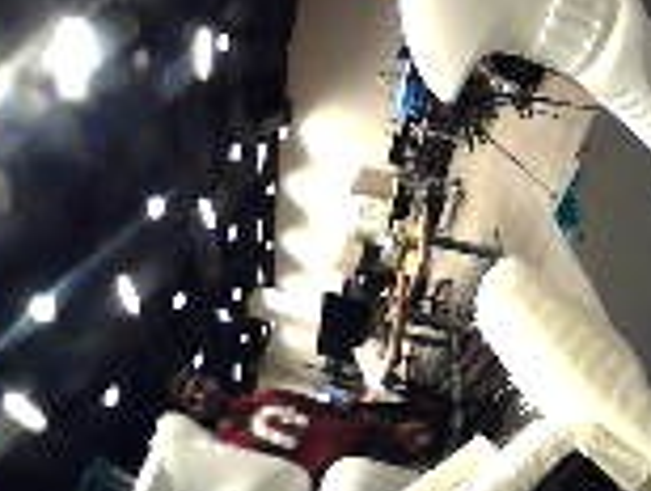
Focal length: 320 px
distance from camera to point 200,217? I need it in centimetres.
Roughly 480 cm.
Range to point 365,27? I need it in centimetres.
Roughly 440 cm.
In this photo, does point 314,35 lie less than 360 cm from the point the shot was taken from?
No.
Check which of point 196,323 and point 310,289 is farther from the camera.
Point 310,289.
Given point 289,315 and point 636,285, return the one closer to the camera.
Point 636,285.
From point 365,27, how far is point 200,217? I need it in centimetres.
Roughly 394 cm.
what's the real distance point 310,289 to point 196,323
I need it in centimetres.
Roughly 263 cm.
